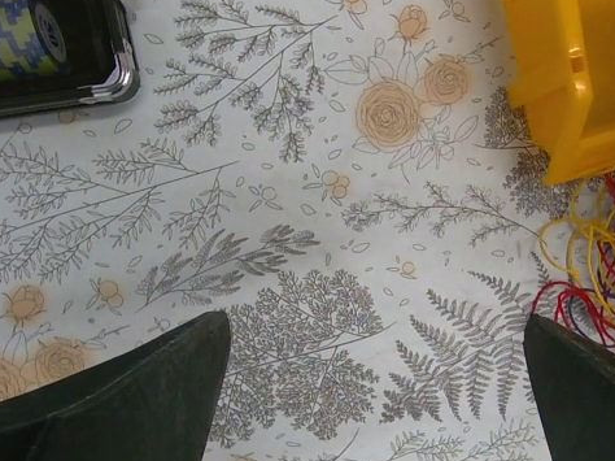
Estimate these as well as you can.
Tell the distance of the fingers tips to the yellow plastic bin near (603,21). Answer: 10.9 in away.
